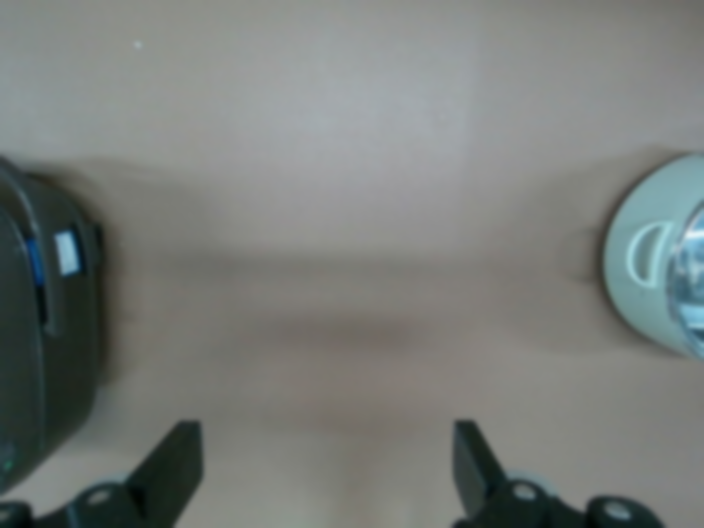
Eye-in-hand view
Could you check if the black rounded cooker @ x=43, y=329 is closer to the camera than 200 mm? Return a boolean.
false
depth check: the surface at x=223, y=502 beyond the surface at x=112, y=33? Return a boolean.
true
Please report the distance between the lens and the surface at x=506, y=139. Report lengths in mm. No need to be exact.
527 mm
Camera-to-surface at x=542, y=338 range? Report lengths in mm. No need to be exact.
582 mm
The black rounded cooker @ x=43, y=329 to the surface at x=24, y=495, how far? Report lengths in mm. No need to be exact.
388 mm
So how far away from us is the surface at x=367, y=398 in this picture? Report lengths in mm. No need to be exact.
600 mm
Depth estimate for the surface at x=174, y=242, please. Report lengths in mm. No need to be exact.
554 mm
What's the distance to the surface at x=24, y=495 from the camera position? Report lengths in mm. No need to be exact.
633 mm
